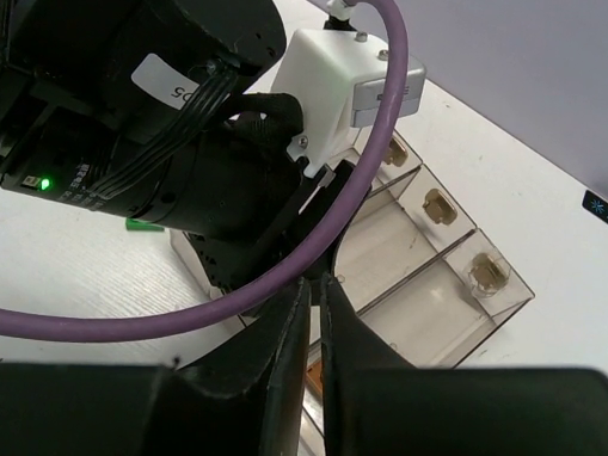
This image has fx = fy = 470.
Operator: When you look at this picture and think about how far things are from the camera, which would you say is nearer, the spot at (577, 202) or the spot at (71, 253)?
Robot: The spot at (71, 253)
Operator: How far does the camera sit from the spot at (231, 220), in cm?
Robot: 23.2 cm
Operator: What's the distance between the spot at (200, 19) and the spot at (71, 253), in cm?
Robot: 31.4 cm
